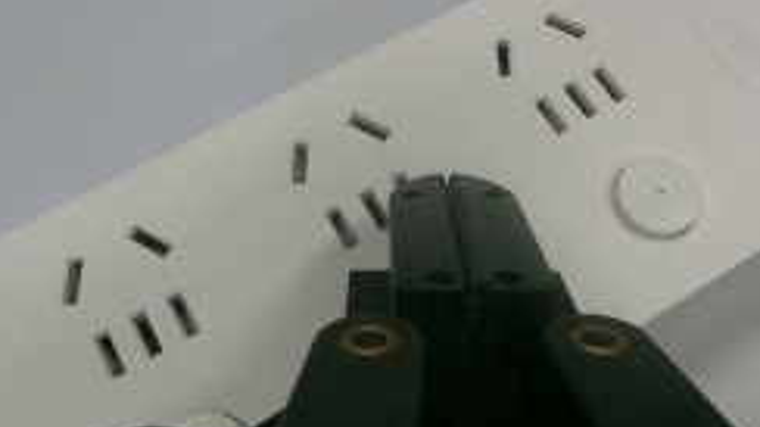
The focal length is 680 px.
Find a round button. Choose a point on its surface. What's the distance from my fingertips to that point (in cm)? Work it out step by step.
Where the fingertips would meet: at (459, 280), depth ~ 11.2 cm
Round button: at (658, 191), depth ~ 11.5 cm
Ahead = object depth - fingertip depth = 11.5 - 11.2 = 0.3 cm
Right of the fingertips ~ 3.5 cm
Down from the fingertips ~ -1.5 cm
Total distance = sqrt(ahead**2 + right**2 + down**2) = sqrt(0.3**2 + 3.5**2 + (-1.5)**2) = 3.8 cm
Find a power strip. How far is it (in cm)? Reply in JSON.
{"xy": [624, 88], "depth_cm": 12.4}
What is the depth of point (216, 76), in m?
0.161
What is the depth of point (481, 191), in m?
0.101
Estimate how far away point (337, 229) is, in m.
0.118
